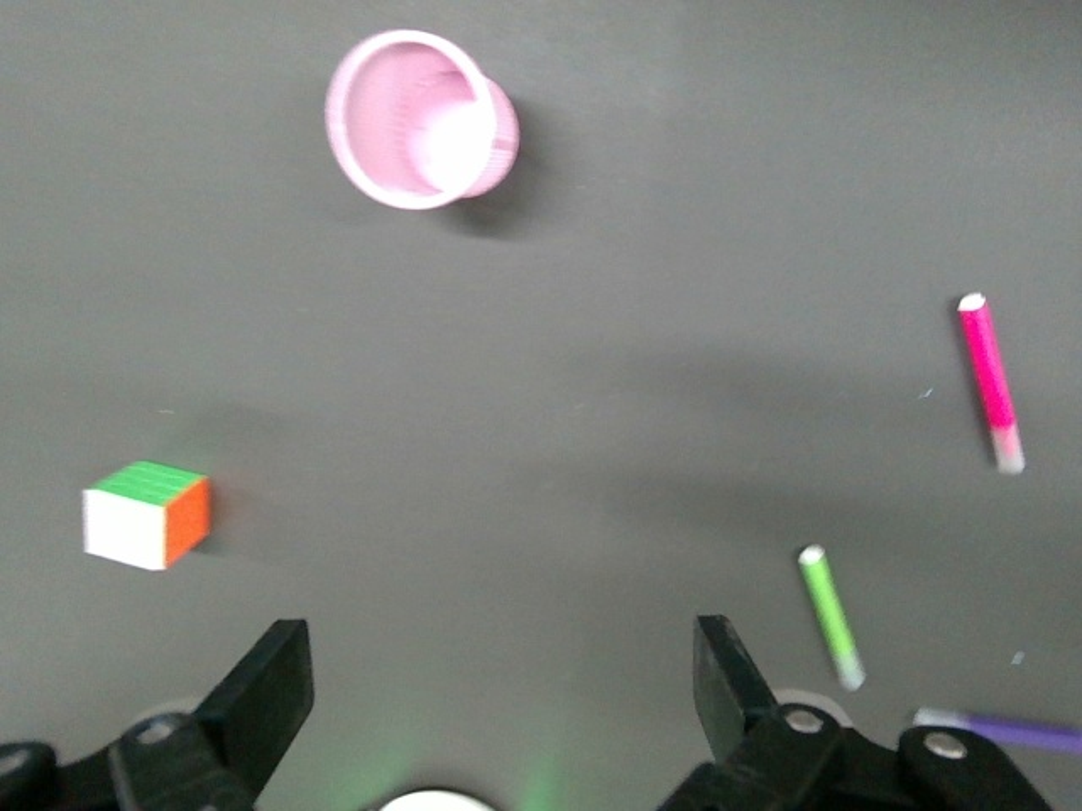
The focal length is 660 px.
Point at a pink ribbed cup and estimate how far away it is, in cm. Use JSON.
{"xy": [420, 117], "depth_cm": 43.6}
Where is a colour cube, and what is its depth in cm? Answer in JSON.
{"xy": [147, 514], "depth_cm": 50.6}
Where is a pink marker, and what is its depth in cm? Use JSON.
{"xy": [991, 381], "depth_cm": 43.8}
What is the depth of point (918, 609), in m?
0.510
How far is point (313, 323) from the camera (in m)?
0.497
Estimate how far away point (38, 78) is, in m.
0.462
